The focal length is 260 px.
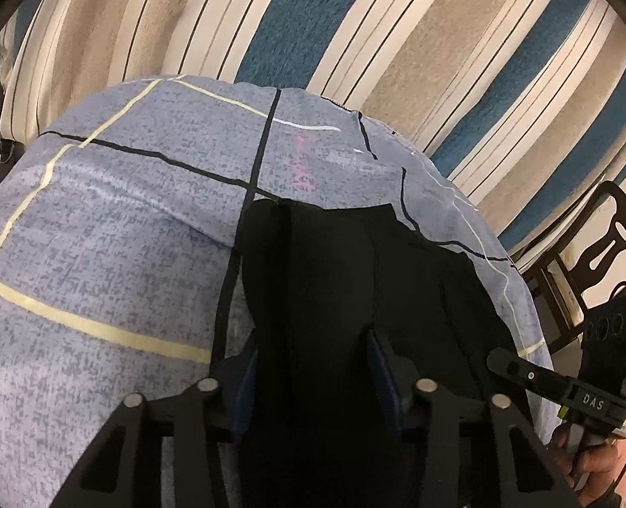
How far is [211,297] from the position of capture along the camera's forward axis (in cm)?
12.1

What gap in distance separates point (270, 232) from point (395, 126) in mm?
461

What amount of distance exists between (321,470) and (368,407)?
1.41 inches

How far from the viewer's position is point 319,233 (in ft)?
0.458

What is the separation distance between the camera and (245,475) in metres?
0.074

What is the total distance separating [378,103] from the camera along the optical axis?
46.4 centimetres

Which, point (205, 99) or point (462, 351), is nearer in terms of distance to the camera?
point (462, 351)

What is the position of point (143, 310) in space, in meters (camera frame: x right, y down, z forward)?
(-0.078, 0.025, 0.100)

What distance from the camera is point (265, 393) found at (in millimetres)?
97

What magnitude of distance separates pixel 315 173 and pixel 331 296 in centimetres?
14.1

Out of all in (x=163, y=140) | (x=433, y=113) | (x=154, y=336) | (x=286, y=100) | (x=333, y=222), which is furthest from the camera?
(x=433, y=113)

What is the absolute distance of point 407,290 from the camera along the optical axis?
0.164 meters

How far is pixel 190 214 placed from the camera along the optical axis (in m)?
0.144

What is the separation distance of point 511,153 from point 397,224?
2.097 ft

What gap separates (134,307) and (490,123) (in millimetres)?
716

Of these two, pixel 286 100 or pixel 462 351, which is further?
pixel 286 100

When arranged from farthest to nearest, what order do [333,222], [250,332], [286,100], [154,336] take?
[286,100] > [333,222] > [250,332] > [154,336]

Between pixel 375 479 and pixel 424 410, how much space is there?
2.04 inches

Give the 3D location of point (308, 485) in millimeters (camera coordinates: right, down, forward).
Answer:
(-2, 93, 75)

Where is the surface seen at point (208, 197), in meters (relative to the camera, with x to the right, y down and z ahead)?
(-0.068, -0.037, 0.159)

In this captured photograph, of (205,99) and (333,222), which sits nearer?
(333,222)

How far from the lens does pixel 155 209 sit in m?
0.135

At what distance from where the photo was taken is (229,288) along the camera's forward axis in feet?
0.421
